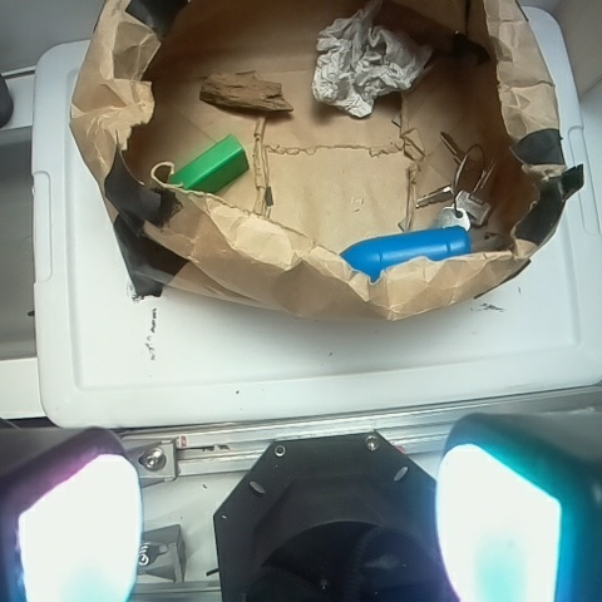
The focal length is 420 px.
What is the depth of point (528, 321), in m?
0.295
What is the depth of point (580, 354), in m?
0.293
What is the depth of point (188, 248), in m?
0.198
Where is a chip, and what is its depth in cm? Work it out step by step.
Location: (243, 90)
Edge pixels: (201, 86), (282, 95)
Size in pixels = √((282 - 201)² + (95 - 86)²) = 81 px
Actual size ≈ 6.0 cm
Depth = focal length · actual size / size in pixels = 420 · 6.0 / 81 = 31.1 cm
